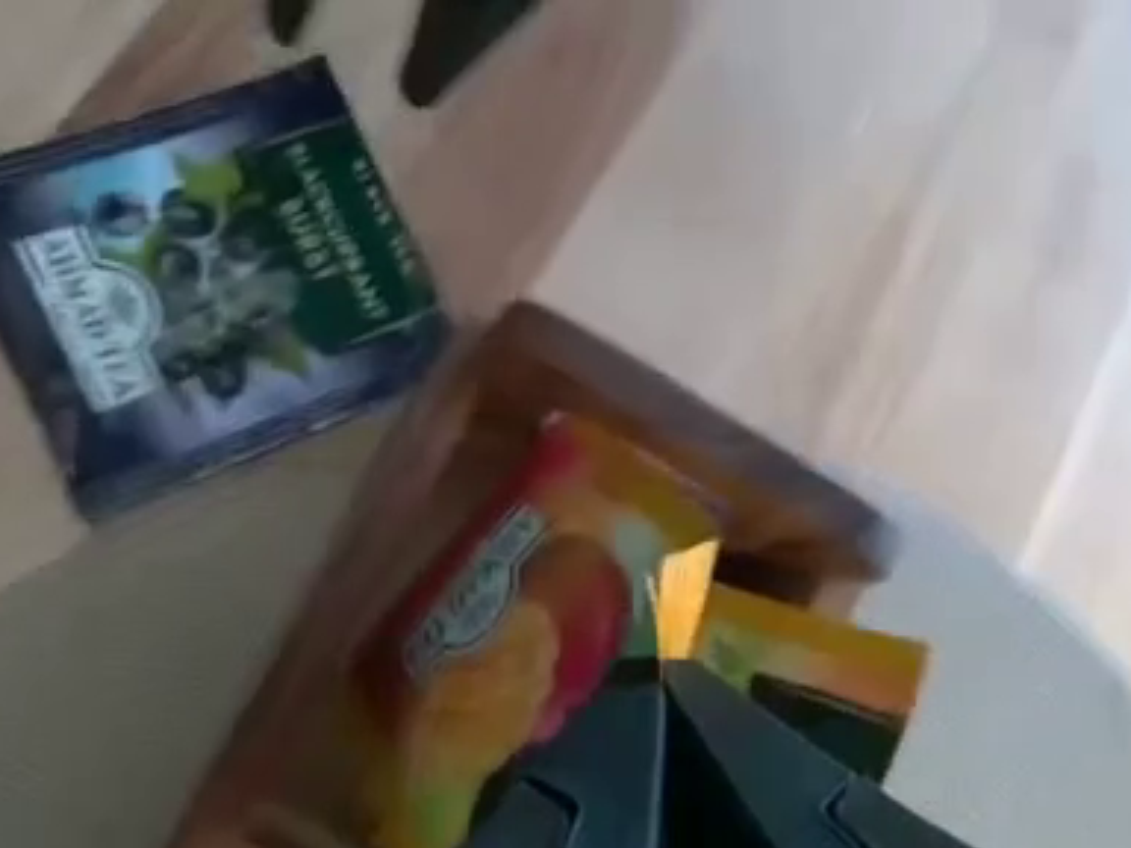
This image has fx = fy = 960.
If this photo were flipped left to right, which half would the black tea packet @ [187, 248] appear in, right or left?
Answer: Right.
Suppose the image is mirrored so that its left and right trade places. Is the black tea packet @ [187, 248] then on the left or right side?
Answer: Right.
